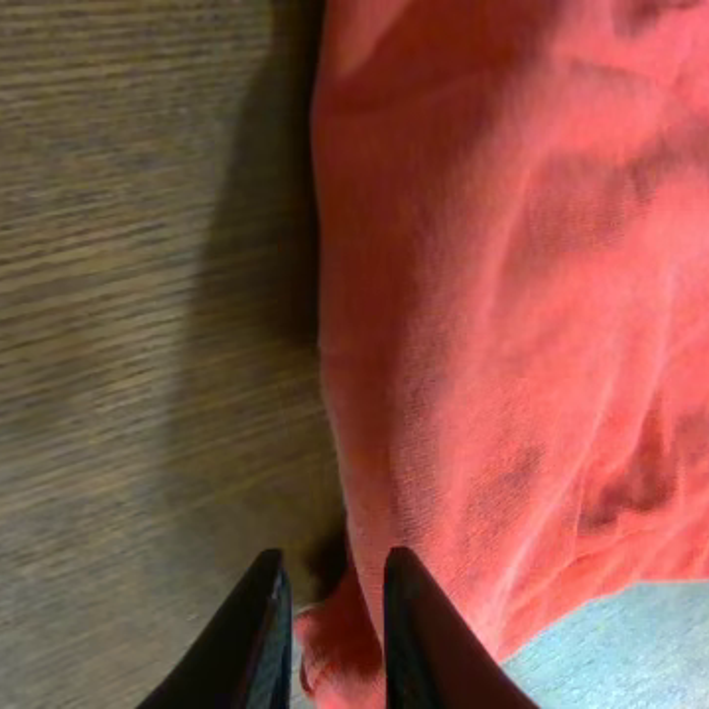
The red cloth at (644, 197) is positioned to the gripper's right.
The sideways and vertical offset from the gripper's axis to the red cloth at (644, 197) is 0.068 m to the right and 0.041 m up.
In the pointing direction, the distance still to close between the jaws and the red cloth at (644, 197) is 0.072 m.
